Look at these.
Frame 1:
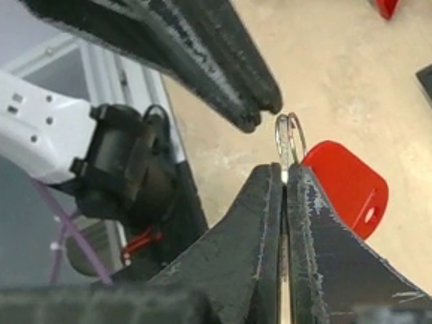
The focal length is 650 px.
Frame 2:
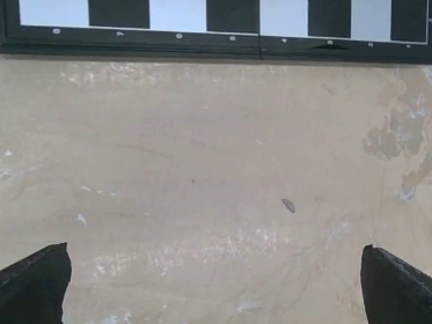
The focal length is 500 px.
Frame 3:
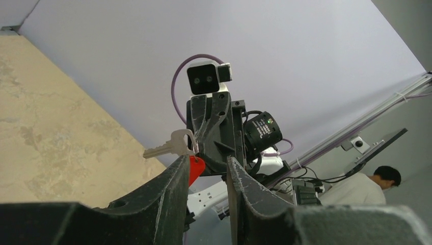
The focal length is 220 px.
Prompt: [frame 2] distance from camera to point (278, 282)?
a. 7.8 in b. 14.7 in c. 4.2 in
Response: b

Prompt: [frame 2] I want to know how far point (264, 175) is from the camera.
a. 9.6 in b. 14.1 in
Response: b

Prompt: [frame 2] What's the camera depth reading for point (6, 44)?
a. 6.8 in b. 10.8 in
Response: b

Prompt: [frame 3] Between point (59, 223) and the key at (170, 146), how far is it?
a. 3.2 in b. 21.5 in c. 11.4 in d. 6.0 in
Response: d

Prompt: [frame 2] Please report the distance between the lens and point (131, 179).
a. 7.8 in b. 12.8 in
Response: b

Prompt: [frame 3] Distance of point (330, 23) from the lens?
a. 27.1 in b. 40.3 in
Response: a

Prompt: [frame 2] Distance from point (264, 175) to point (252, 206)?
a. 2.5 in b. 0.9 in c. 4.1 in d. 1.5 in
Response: b

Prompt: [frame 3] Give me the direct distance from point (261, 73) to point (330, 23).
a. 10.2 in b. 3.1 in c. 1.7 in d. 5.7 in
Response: a

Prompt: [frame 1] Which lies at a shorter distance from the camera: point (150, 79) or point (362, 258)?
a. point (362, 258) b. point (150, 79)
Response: a

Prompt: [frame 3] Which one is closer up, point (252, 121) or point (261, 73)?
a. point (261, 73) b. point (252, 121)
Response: b

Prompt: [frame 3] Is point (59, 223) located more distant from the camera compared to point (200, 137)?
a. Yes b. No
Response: b

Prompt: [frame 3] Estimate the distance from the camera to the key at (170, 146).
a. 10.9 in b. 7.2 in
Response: b

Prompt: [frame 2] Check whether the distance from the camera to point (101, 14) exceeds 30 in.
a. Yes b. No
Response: b

